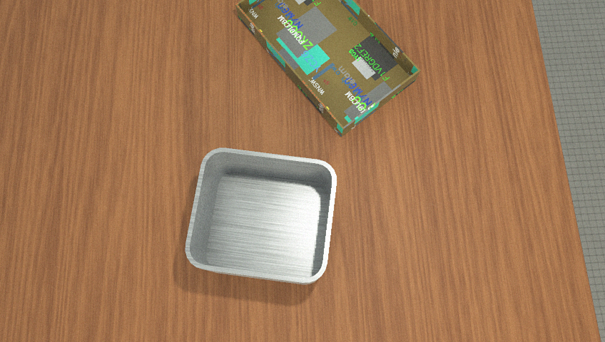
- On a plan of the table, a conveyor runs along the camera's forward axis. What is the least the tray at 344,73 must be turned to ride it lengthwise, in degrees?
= 38
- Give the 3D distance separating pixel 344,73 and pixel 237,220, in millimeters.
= 236
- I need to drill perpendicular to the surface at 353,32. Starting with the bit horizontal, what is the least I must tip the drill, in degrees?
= 90
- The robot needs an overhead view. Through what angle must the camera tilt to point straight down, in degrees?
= 15
